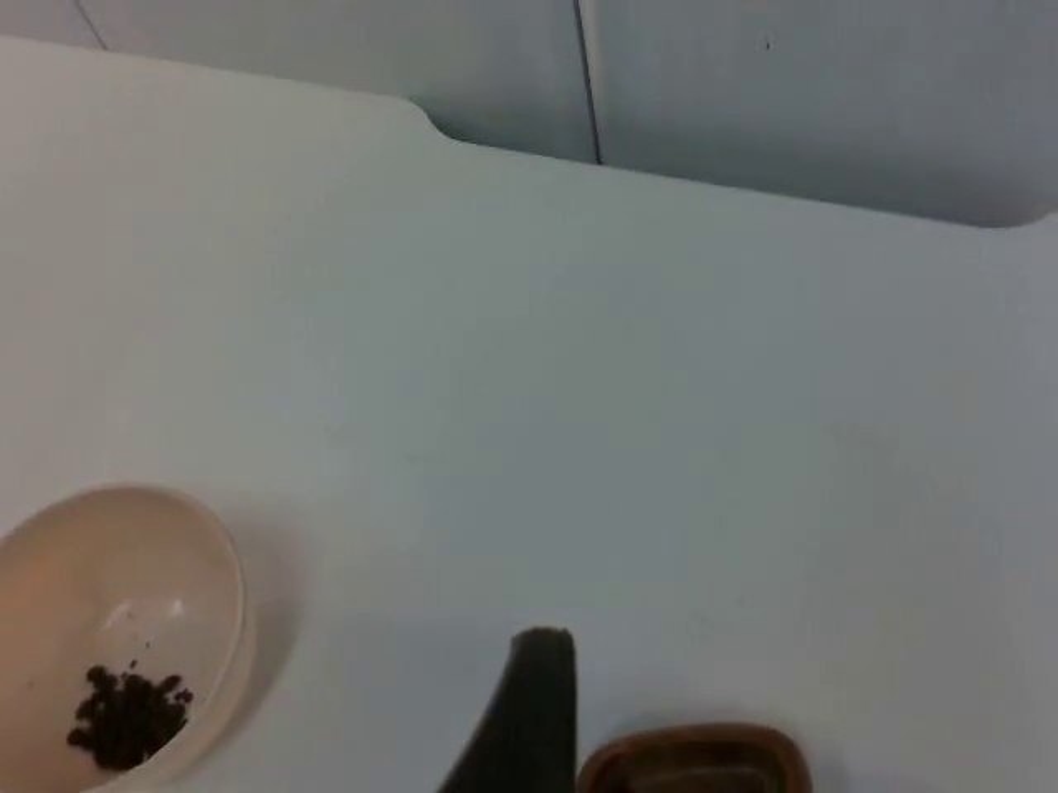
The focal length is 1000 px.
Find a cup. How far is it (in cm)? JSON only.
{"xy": [695, 762], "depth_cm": 43.2}
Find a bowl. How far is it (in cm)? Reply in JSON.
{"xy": [116, 635], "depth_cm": 52.1}
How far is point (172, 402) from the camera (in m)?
0.60
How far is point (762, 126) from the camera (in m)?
0.60
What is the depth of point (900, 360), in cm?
52.9
